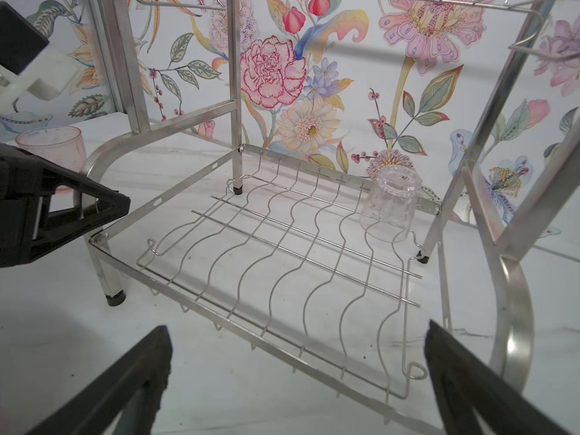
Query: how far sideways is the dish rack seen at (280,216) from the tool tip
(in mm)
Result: Left: 20 mm
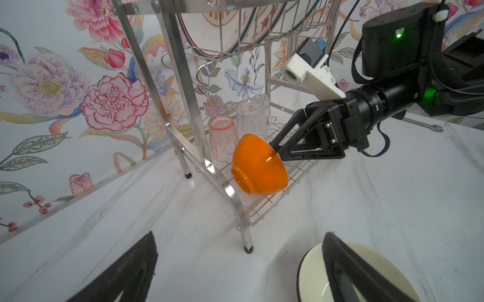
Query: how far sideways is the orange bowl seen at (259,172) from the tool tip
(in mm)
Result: Right: 35 mm
